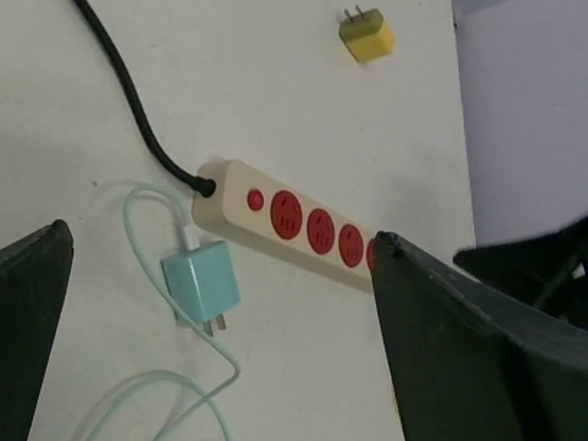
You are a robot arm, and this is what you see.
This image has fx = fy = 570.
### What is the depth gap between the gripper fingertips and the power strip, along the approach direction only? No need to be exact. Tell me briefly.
15 centimetres along the approach axis.

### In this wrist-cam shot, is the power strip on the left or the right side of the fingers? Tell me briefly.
From what I can see, right.

